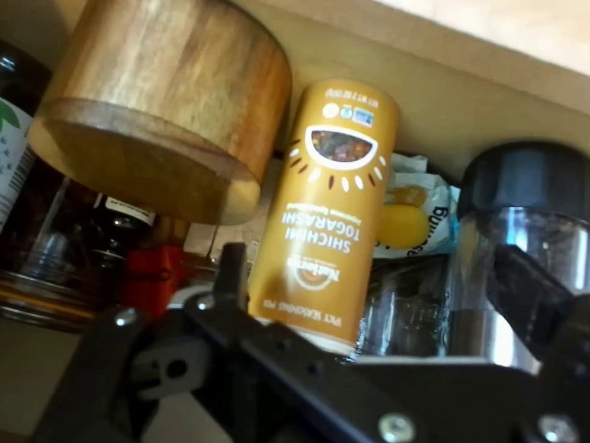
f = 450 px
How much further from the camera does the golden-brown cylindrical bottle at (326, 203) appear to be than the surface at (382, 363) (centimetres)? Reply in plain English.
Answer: The golden-brown cylindrical bottle at (326, 203) is farther from the camera than the surface at (382, 363) by 8.6cm.
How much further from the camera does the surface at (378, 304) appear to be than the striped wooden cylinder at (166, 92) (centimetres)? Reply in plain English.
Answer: The surface at (378, 304) is farther from the camera than the striped wooden cylinder at (166, 92) by 18.6cm.
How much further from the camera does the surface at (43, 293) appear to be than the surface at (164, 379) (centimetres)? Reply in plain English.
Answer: The surface at (43, 293) is farther from the camera than the surface at (164, 379) by 16.7cm.
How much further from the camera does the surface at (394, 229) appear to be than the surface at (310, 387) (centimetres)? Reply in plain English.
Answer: The surface at (394, 229) is farther from the camera than the surface at (310, 387) by 19.5cm.
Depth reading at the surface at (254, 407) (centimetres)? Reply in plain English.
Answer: From the viewpoint of this photo, the surface at (254, 407) is 9.9cm away.
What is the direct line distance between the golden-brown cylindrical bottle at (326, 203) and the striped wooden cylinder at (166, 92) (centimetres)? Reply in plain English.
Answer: As the crow flies, the golden-brown cylindrical bottle at (326, 203) to the striped wooden cylinder at (166, 92) is 7.4cm.
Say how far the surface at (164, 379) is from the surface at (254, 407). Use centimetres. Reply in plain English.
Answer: The surface at (164, 379) and the surface at (254, 407) sit about 2.8cm from each other.
